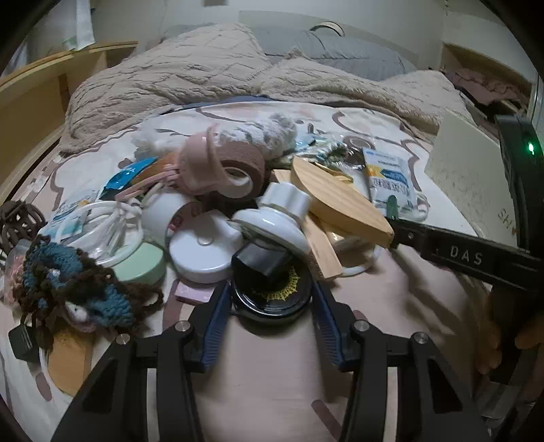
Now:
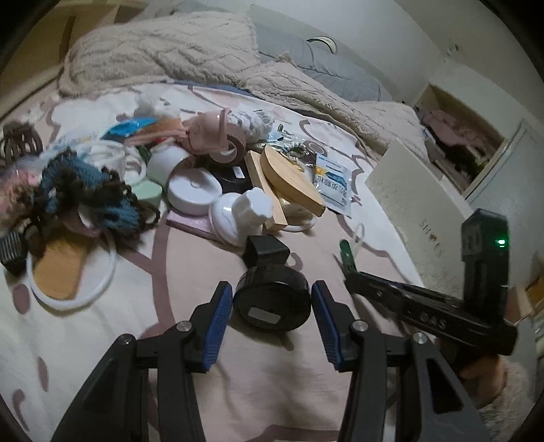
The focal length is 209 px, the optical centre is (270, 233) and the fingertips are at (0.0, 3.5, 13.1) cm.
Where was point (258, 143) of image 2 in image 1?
[284, 157]
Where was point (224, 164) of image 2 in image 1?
[241, 198]
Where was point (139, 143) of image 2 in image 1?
[135, 194]
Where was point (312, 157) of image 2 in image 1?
[359, 156]
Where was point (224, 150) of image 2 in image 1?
[229, 182]
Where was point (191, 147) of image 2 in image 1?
[188, 188]
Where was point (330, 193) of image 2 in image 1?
[393, 199]
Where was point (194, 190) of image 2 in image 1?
[202, 251]
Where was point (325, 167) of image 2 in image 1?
[377, 163]
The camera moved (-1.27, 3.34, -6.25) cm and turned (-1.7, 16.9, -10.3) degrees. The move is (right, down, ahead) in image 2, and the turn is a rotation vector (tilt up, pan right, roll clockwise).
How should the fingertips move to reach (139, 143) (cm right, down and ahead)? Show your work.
Same point in image 1: (135, 194)
Lens distortion: large, but it mostly cancels out here
Without the rotation = (135, 194) rotated by (1.7, -16.9, 10.3) degrees = (36, 138)
Disparity in x = 36 - 139 = -103 px
Pixels from centre = 36 - 270 = -234 px
Depth = (focal length × move right - pixels from centre × move ahead) / disparity = (209 × (-1.27) - (-234) × (-6.25)) / (-103) = (-265.43 - 1462.5) / (-103) = -1727.93 / (-103) = 16.8 cm
Right of the camera ≈ -13.2 cm
Down from the camera ≈ -9.2 cm
From the fingertips = (right, down, depth) - fingertips = (-13.2, -9.2, 16.8) - (0.0, 3.5, 13.1) = (-13.2, -12.7, 3.7) cm
Between the fingers? no
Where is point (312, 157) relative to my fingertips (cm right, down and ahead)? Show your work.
Same point in image 1: (359, 156)
Lens distortion: too large to triangulate
Depth by eye ≈ 30.0 cm
Right of the camera ≈ 6.5 cm
Down from the camera ≈ -11.6 cm
From the fingertips = (right, down, depth) - fingertips = (6.5, -11.6, 30.0) - (0.0, 3.5, 13.1) = (6.5, -15.1, 16.9) cm
Between the fingers? no
